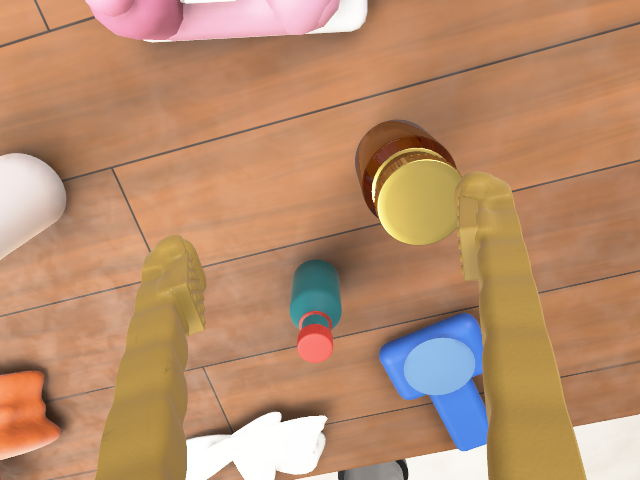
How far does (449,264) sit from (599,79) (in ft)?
0.805

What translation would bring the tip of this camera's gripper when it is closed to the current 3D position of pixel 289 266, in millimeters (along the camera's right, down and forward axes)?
(-38, 34, 372)

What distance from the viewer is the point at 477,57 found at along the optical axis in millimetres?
453

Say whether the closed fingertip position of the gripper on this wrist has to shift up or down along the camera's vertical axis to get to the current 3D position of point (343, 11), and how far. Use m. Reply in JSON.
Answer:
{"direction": "up", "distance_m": 0.202}

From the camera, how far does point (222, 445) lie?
0.628 meters

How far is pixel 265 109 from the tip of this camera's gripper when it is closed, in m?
0.333

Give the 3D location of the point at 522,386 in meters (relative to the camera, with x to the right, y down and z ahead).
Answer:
(0.034, 0.024, 0.075)

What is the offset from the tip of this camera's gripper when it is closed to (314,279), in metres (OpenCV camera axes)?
(-0.008, 0.045, 0.318)

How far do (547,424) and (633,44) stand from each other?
51.9cm

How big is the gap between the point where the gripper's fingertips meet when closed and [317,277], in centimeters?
32.5

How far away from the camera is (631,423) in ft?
5.505

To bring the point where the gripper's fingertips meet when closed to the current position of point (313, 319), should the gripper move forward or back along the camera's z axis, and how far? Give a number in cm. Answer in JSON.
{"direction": "forward", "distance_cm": 27.3}

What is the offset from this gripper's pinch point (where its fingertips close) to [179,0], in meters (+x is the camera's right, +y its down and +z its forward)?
(-0.106, -0.176, 0.165)

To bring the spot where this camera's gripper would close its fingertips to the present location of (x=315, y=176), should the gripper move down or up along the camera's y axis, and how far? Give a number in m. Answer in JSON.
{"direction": "up", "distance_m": 0.067}

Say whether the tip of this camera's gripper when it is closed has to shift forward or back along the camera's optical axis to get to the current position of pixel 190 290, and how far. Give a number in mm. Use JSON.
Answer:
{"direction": "back", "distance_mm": 33}

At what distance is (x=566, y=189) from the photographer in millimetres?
507

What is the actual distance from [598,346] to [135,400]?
0.648 m

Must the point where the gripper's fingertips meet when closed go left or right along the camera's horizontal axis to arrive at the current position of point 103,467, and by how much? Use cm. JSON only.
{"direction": "left", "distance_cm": 4.0}

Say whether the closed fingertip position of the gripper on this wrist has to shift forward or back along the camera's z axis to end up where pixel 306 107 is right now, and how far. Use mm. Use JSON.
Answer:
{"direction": "forward", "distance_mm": 298}

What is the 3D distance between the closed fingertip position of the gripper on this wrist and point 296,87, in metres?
0.329
